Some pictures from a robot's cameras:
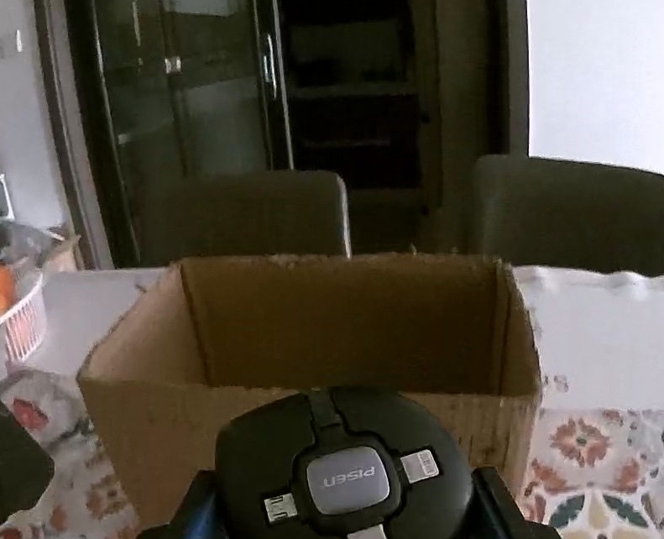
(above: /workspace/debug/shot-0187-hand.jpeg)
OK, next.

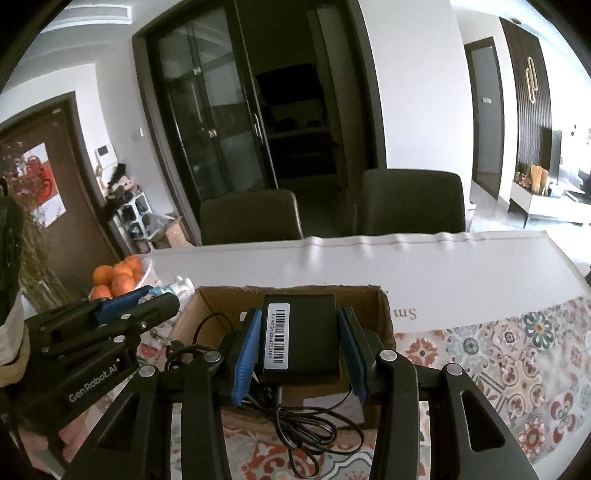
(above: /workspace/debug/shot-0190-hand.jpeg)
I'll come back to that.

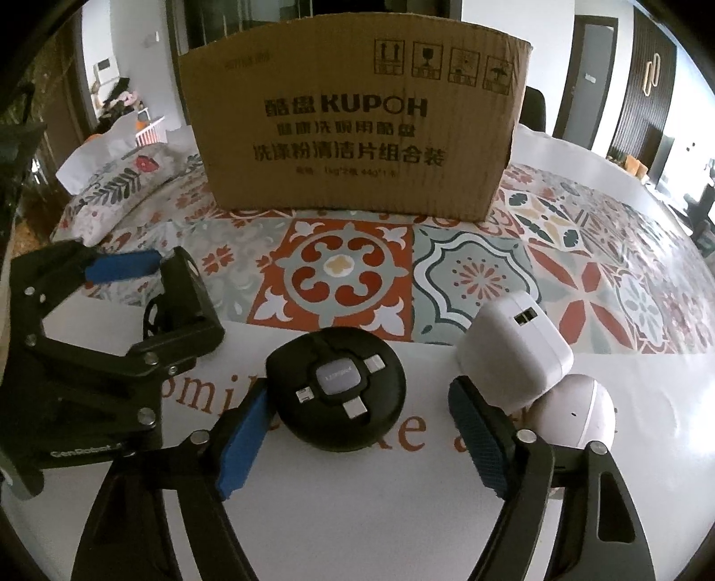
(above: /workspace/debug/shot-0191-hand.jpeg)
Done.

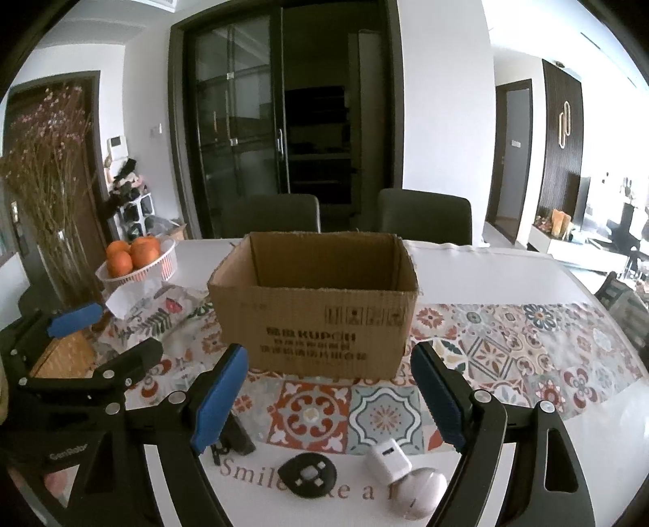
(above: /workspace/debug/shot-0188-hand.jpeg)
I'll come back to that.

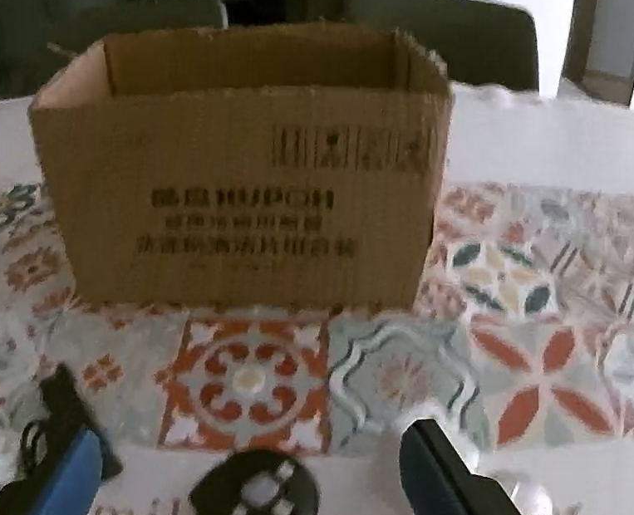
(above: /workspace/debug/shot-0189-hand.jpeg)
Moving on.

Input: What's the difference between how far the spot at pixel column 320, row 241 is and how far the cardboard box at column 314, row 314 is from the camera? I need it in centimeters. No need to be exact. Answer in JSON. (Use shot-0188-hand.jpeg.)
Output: {"result_cm": 11}
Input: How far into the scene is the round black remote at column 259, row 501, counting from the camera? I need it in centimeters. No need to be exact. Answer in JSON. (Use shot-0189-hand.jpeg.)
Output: {"result_cm": 21}
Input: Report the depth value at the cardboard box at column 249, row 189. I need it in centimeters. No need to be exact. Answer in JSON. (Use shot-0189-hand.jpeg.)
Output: {"result_cm": 28}
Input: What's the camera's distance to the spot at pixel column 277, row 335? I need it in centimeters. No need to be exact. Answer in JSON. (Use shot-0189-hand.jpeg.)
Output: {"result_cm": 32}
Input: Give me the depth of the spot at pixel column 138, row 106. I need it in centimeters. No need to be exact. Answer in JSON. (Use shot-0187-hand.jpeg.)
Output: {"result_cm": 167}
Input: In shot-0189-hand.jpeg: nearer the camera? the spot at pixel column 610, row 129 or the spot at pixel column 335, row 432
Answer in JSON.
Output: {"result": "spot at pixel column 335, row 432"}
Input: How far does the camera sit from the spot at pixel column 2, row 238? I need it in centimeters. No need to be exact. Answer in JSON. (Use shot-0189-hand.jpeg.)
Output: {"result_cm": 40}
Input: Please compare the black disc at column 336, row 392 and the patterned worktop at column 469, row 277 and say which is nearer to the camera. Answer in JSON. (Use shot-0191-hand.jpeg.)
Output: {"result": "black disc"}
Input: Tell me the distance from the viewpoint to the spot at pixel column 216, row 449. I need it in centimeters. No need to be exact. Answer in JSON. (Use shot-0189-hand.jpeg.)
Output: {"result_cm": 25}
